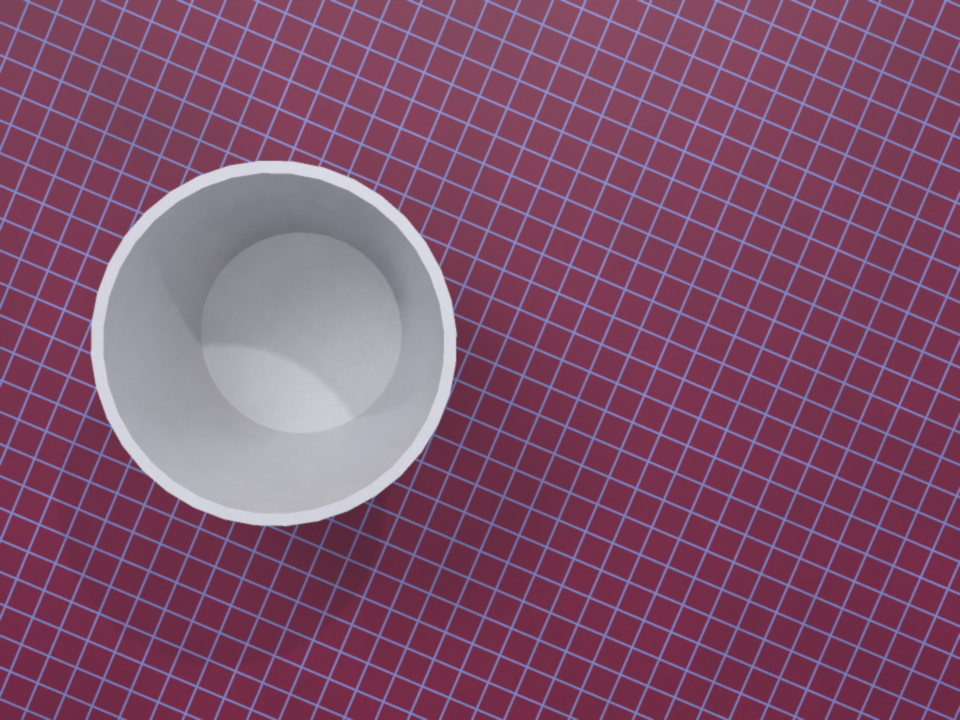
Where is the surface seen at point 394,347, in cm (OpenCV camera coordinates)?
(-2.4, -0.4, 56.0)

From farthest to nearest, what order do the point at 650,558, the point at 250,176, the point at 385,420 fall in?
the point at 650,558, the point at 385,420, the point at 250,176

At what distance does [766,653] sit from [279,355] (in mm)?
164

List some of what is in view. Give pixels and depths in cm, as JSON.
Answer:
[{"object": "cup", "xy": [273, 343], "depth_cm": 56.0}]

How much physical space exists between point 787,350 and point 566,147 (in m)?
0.09

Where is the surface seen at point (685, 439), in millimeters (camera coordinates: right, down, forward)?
(59, 23, 565)

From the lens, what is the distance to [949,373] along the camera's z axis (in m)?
0.56

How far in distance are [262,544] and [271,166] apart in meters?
0.13

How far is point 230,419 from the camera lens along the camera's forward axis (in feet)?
1.81

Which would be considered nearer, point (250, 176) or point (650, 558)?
point (250, 176)

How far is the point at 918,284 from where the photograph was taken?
56.3cm

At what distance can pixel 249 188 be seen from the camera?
1.633 feet

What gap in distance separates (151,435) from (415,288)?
0.08 metres

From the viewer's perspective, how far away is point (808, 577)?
567 millimetres

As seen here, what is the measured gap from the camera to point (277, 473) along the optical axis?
20.53 inches

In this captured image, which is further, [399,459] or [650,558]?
[650,558]

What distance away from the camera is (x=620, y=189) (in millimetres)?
562

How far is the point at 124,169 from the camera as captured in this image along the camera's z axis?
561 millimetres
